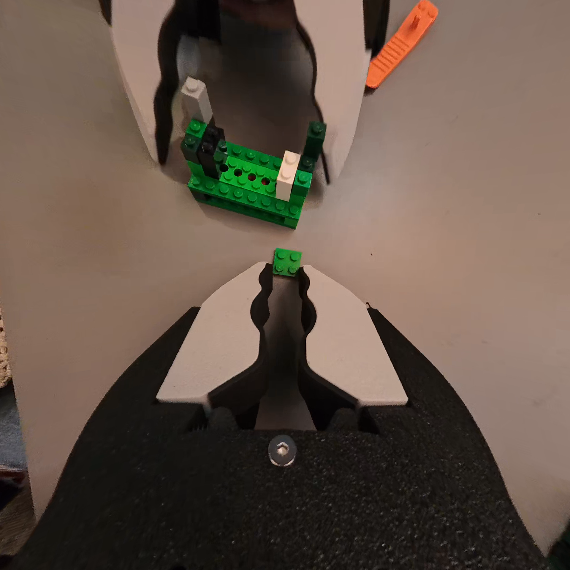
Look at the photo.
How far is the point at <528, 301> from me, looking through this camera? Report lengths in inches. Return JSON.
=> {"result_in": 6.0}
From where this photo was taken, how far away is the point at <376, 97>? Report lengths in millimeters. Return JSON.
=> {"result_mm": 165}
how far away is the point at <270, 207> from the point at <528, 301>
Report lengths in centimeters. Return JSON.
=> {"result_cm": 17.4}
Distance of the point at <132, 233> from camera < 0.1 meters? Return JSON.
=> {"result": false}
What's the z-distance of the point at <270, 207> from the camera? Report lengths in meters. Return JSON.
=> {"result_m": 0.133}
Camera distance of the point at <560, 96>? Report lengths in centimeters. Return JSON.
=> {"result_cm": 17.4}
